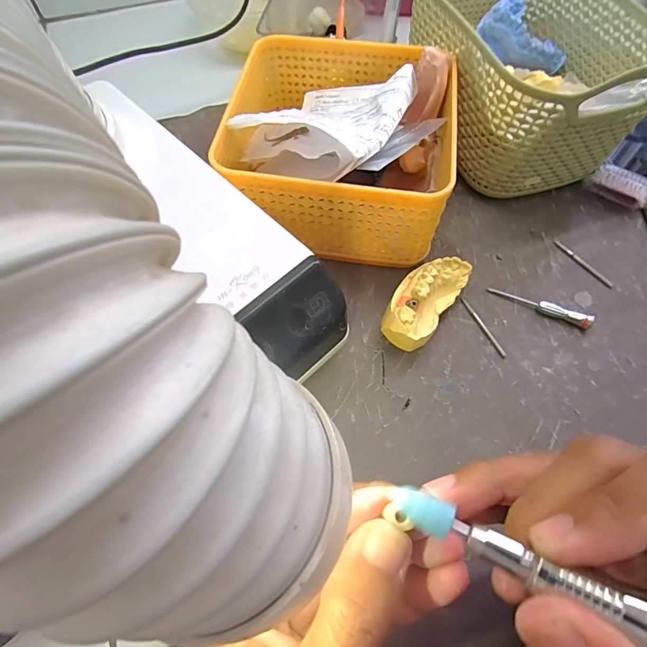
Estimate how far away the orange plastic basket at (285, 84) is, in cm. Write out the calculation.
Opposite edges: (208, 152), (456, 152)
Actual span parallel to the image plane ≈ 15.7 cm
Span in the image = 456 - 208 = 248 px
Focal length ≈ 410 px
Distance from the camera = focal length · actual span / span in the image = 410 · 15.7 / 248 = 26.0 cm
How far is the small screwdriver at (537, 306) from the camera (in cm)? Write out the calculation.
Opposite edges: (486, 290), (592, 324)
Actual span parallel to the image plane ≈ 6.6 cm
Span in the image = √((592 - 486)² + (324 - 290)²) = 111 px
Distance from the camera = focal length · actual span / span in the image = 410 · 6.6 / 111 = 24.4 cm
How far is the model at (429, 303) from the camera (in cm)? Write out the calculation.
Opposite edges: (457, 257), (394, 346)
Actual span parallel to the image plane ≈ 6.2 cm
Span in the image = √((457 - 394)² + (346 - 257)²) = 109 px
Distance from the camera = focal length · actual span / span in the image = 410 · 6.2 / 109 = 23.3 cm
